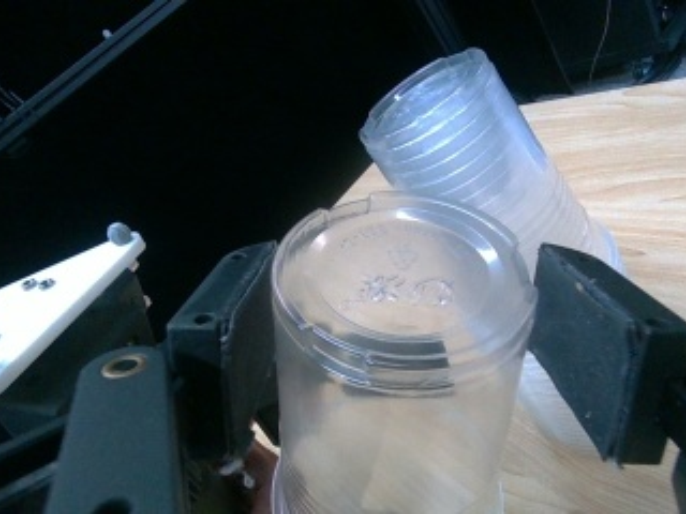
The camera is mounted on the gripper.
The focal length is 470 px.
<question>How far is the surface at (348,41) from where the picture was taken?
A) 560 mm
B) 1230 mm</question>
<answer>B) 1230 mm</answer>
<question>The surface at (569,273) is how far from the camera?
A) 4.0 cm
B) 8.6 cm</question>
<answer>B) 8.6 cm</answer>
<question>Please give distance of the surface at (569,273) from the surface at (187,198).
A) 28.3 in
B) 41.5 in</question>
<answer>B) 41.5 in</answer>
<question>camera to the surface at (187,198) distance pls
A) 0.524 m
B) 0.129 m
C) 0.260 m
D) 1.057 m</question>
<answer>D) 1.057 m</answer>
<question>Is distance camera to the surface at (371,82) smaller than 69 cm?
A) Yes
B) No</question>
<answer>B) No</answer>
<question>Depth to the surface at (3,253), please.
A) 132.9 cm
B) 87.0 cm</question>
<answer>B) 87.0 cm</answer>
